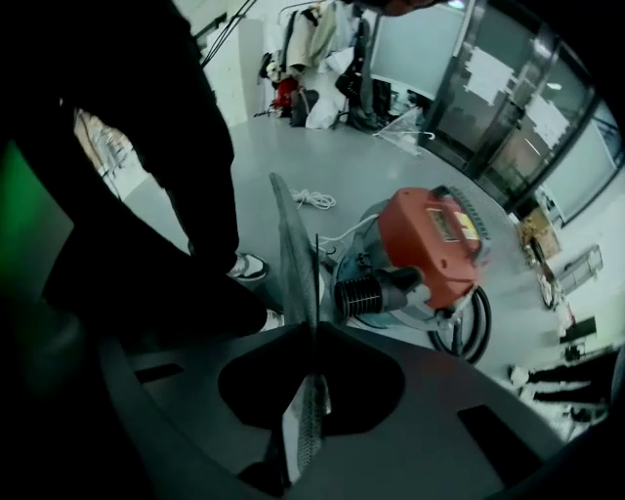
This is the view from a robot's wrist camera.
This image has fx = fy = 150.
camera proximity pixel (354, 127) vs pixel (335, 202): Pixel (335, 202).
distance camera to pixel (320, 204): 78.6 centimeters.
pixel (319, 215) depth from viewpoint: 76.5 centimeters.
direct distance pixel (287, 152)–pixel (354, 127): 113.8 centimeters.
